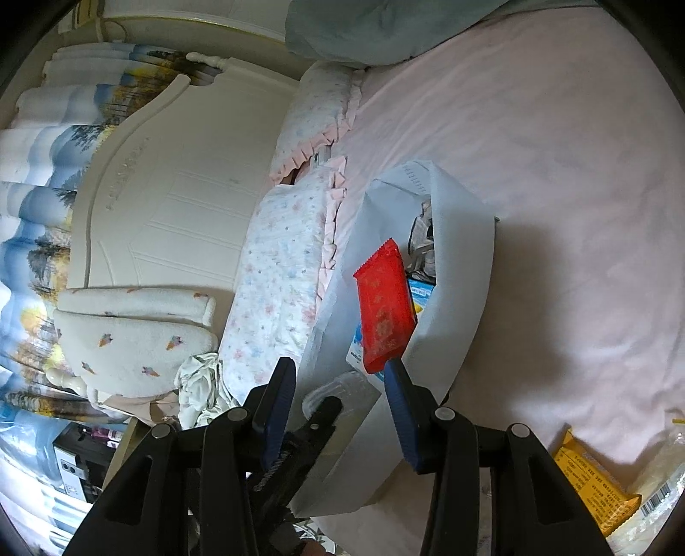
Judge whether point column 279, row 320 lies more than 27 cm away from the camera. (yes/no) yes
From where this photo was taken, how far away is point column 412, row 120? 35.2 cm
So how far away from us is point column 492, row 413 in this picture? 17.5 cm
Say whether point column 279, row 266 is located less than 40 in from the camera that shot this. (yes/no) yes
